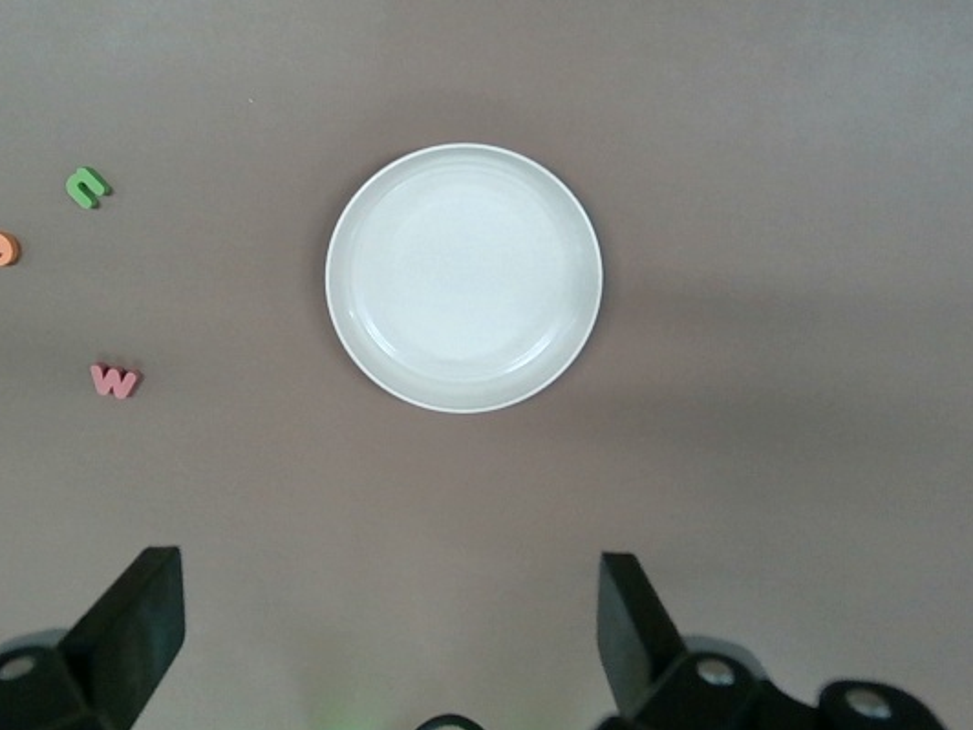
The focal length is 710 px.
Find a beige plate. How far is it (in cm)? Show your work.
Location: (465, 277)
Edge pixels: (324, 278), (602, 278)
Size in pixels = 602 - 324 = 278 px
Real size: about 19.9 cm
Depth = focal length * real size / size in pixels = 710 * 19.9 / 278 = 50.8 cm
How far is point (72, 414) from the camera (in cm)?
56.7
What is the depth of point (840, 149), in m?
0.503
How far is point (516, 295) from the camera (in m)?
0.531
